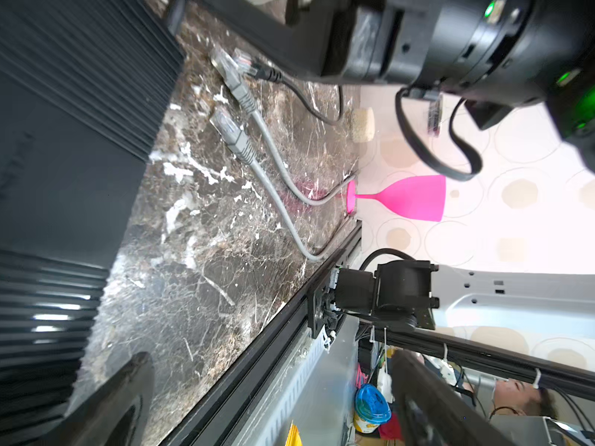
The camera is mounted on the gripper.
How far does the camera sit from the black plug at (246, 65) in cm? Roughly is fine.
Answer:
17 centimetres
What depth would a depth sensor at the camera report for pixel (174, 418) in cm? Roughly is fine.
Answer:
14 centimetres
Relative to the camera, is pixel (0, 303) nearer than pixel (527, 213)?
Answer:
yes
Quick one: pixel (3, 108) or pixel (225, 310), which is farther out from the camera?
Answer:
pixel (225, 310)
